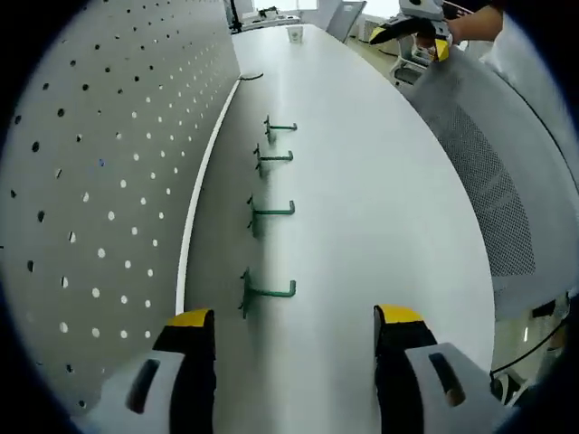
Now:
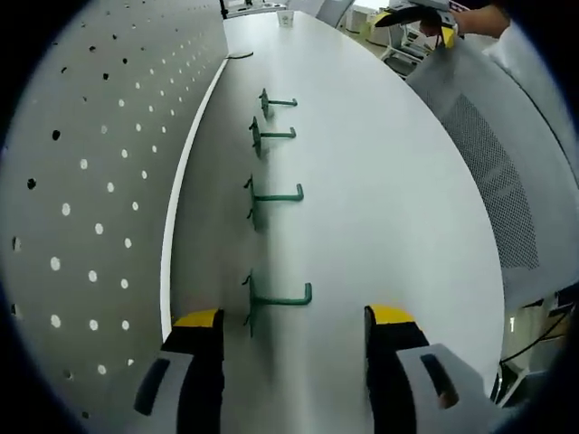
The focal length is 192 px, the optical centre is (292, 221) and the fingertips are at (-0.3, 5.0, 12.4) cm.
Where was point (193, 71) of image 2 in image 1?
[206, 98]
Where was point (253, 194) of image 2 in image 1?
[253, 209]
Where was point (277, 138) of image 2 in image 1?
[276, 161]
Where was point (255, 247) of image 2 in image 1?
[254, 251]
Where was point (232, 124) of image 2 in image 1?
[241, 147]
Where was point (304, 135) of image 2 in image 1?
[303, 154]
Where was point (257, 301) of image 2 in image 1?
[251, 292]
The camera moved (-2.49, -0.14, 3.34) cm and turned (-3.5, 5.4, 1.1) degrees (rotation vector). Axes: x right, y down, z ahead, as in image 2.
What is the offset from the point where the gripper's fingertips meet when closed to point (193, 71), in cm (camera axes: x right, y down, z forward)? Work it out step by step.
Same point in image 1: (206, 98)
Lens distortion: too large to triangulate
Depth: about 15.8 cm
Right of the camera: about -12.3 cm
Down from the camera: about -18.6 cm
Offset = (right, down, depth) - fingertips = (-12.3, -18.6, 15.8) - (-0.3, 5.0, 12.4) = (-12.0, -23.6, 3.4) cm
Would the fingertips close on that exact spot? no
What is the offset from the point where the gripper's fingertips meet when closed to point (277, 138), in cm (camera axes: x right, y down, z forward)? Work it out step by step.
Same point in image 1: (276, 161)
Lens distortion: small
Without the rotation = (276, 161) rotated by (3.5, -5.4, -1.1) degrees = (256, 147)
Parallax in x = 256 - 277 = -21 px
Pixels from centre = 256 - 292 = -36 px
Depth = (focal length * move right - pixels from centre * move ahead) / parallax = (192 * (-2.49) - (-36) * 3.34) / (-21) = (-478.08 - (-120.24)) / (-21) = -357.84 / (-21) = 17.0 cm
Right of the camera: about -1.4 cm
Down from the camera: about -7.9 cm
Offset = (right, down, depth) - fingertips = (-1.4, -7.9, 17.0) - (-0.3, 5.0, 12.4) = (-1.1, -12.9, 4.6) cm
Would the fingertips close on that exact spot? no
